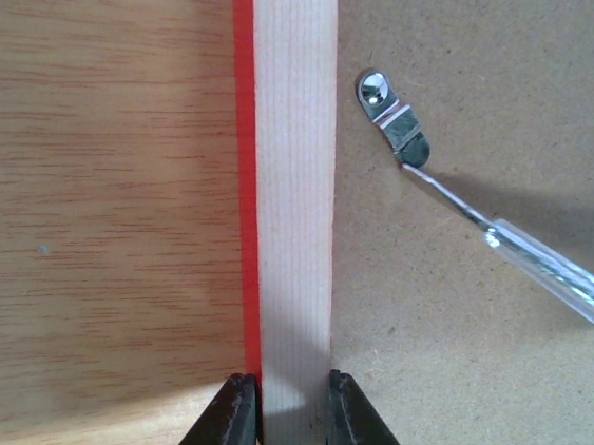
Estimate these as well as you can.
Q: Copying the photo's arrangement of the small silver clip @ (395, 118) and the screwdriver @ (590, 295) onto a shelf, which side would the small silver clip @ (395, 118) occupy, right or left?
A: left
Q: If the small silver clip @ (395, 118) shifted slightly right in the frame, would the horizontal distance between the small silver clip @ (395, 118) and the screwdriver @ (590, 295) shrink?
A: yes
